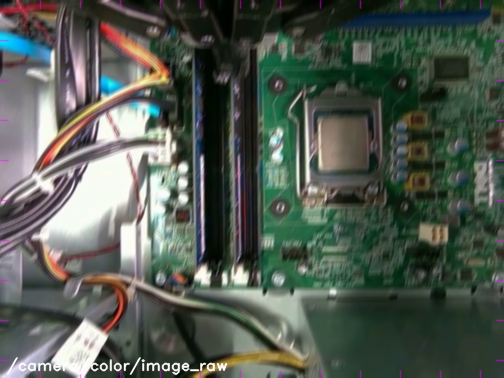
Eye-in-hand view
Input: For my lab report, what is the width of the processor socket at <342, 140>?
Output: approximately 3.0 centimetres
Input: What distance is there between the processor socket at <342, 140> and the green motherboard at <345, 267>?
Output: approximately 7.7 centimetres
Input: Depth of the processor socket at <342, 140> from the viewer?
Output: approximately 18.5 centimetres
